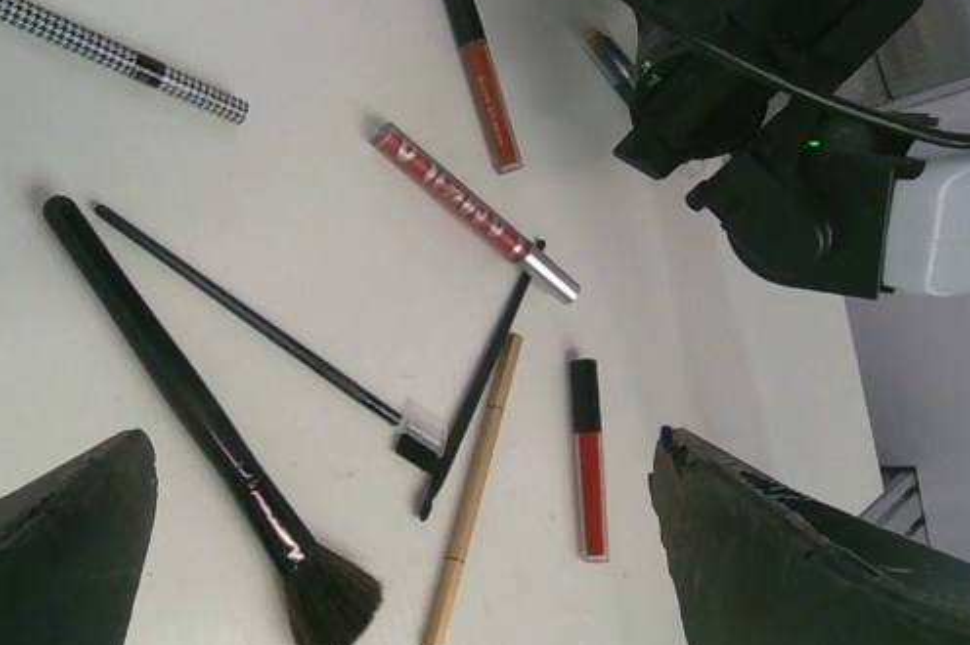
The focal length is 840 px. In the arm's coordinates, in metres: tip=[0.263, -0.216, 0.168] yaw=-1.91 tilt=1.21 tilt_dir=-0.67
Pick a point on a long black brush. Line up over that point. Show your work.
Long black brush: at (335, 597)
Going straight down, the gripper lands at: (73, 479)
Gap right in the image ≈ 0.096 m
Gap up in the image ≈ -0.041 m
Image right, in the arm's axes = (cos(yaw), sin(yaw)) = (cos(-1.91), sin(-1.91)) = (-0.333, -0.943)
Image up, in the arm's axes = (-sin(yaw), cos(yaw)) = (0.943, -0.333)
Move = gap right × image right + gap up × image up = 0.096 × (-0.333, -0.943) + (-0.041) × (0.943, -0.333) = (-0.071, -0.077) m
Target = tip + move = (0.263, -0.216) + (-0.071, -0.077) = (0.192, -0.293) m
Distance to move = √((-0.071)² + (-0.077)²) = 0.105 m
Lined up already (within 0.02 m)? 0.105 ≥ 0.02, so no
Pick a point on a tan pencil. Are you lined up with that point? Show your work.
Tan pencil: at (433, 642)
Going straight down, the gripper lands at: (73, 479)
Gap right in the image ≈ 0.155 m
Gap up in the image ≈ -0.063 m
Image right, in the arm's axes = (cos(yaw), sin(yaw)) = (cos(-1.91), sin(-1.91)) = (-0.333, -0.943)
Image up, in the arm's axes = (-sin(yaw), cos(yaw)) = (0.943, -0.333)
Move = gap right × image right + gap up × image up = 0.155 × (-0.333, -0.943) + (-0.063) × (0.943, -0.333) = (-0.111, -0.125) m
Target = tip + move = (0.263, -0.216) + (-0.111, -0.125) = (0.152, -0.341) m
Distance to move = √((-0.111)² + (-0.125)²) = 0.167 m
Lined up (within 0.02 m)? 0.167 ≥ 0.02, so no
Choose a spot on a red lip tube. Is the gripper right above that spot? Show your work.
Red lip tube: at (581, 368)
Going straight down, the gripper lands at: (73, 479)
Gap right in the image ≈ 0.254 m
Gap up in the image ≈ 0.064 m
Image right, in the arm's axes = (cos(yaw), sin(yaw)) = (cos(-1.91), sin(-1.91)) = (-0.333, -0.943)
Image up, in the arm's axes = (-sin(yaw), cos(yaw)) = (0.943, -0.333)
Move = gap right × image right + gap up × image up = 0.254 × (-0.333, -0.943) + 0.064 × (0.943, -0.333) = (-0.024, -0.261) m
Target = tip + move = (0.263, -0.216) + (-0.024, -0.261) = (0.239, -0.477) m
Distance to move = √((-0.024)² + (-0.261)²) = 0.262 m
Lined up (within 0.02 m)? 0.262 ≥ 0.02, so no
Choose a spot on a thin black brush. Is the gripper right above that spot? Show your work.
Thin black brush: at (415, 442)
Going straight down, the gripper lands at: (73, 479)
Gap right in the image ≈ 0.143 m
Gap up in the image ≈ 0.020 m
Image right, in the arm's axes = (cos(yaw), sin(yaw)) = (cos(-1.91), sin(-1.91)) = (-0.333, -0.943)
Image up, in the arm's axes = (-sin(yaw), cos(yaw)) = (0.943, -0.333)
Move = gap right × image right + gap up × image up = 0.143 × (-0.333, -0.943) + 0.020 × (0.943, -0.333) = (-0.029, -0.142) m
Target = tip + move = (0.263, -0.216) + (-0.029, -0.142) = (0.234, -0.358) m
Distance to move = √((-0.029)² + (-0.142)²) = 0.145 m
Lined up (within 0.02 m)? 0.145 ≥ 0.02, so no
